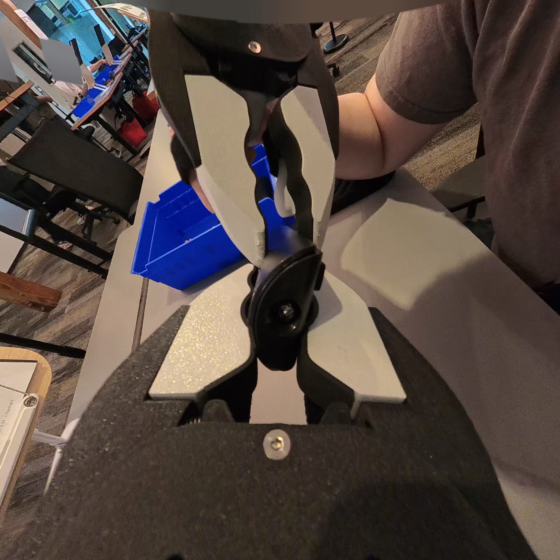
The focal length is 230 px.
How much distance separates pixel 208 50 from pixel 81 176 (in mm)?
1409

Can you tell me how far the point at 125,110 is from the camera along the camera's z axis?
3819mm

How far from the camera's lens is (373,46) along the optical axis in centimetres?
200.9

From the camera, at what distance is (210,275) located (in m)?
0.479

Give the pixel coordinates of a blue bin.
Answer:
[187, 242]

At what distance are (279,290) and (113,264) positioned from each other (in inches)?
31.52

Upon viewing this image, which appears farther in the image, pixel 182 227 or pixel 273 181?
pixel 182 227

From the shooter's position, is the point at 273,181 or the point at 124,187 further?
the point at 124,187

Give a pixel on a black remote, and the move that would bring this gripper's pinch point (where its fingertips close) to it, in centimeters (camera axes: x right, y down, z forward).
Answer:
(283,306), offset (0.2, 1.6, -6.8)

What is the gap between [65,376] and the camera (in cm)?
182.4

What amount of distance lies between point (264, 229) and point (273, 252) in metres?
0.025

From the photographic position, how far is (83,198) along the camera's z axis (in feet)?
8.589

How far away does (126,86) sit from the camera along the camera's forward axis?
419.2 cm

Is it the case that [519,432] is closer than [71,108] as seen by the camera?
Yes

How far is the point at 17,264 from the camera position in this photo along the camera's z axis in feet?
13.153

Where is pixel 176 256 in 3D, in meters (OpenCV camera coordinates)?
(-0.178, -0.040, 0.404)

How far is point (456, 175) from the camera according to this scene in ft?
1.477

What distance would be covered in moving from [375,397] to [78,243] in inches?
113.14

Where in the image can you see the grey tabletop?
[439,303]

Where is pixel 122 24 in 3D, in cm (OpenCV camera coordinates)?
(-305.8, -496.6, 457.5)
